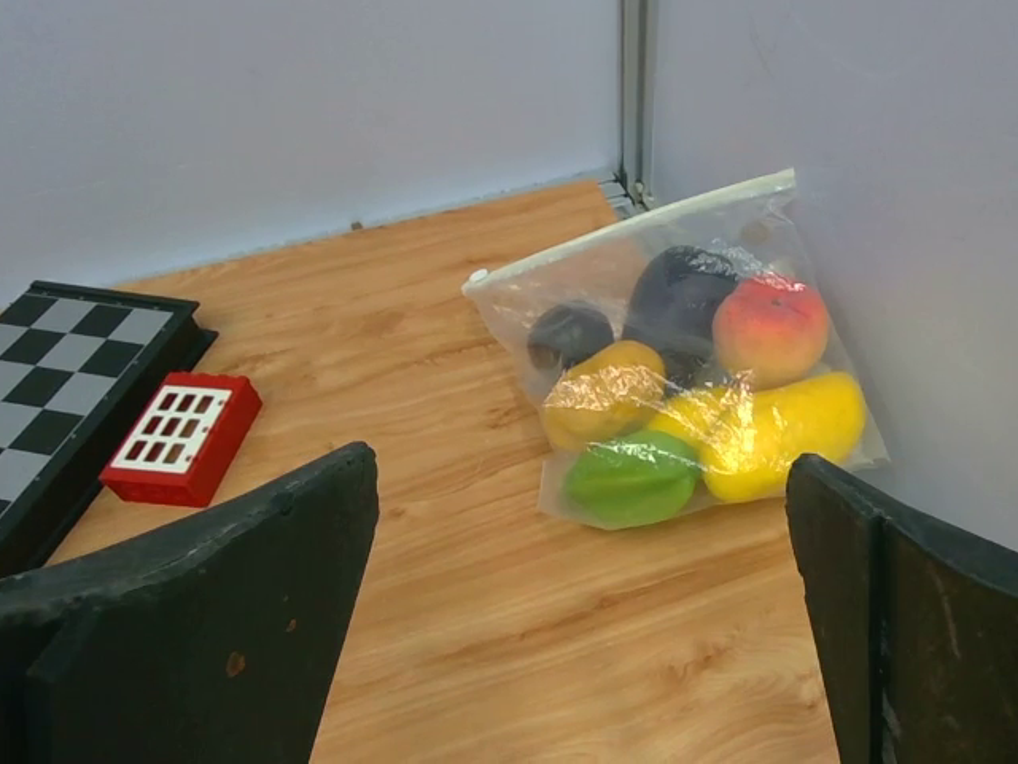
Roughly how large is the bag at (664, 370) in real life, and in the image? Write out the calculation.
True span ≈ 19.5 cm
Edges: (540, 412), (828, 316)
Span in pixels = √((828 - 540)² + (412 - 316)²) = 304 px
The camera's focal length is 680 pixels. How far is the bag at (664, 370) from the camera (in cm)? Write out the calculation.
Depth = focal length · true span / span in pixels = 680 · 19.5 / 304 = 43.6 cm
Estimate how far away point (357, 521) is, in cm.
13.5
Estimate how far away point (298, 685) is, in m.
0.11
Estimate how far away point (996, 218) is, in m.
0.33
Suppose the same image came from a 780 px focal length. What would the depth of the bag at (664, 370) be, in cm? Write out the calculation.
Depth = focal length · true span / span in pixels = 780 · 19.5 / 304 = 50.0 cm
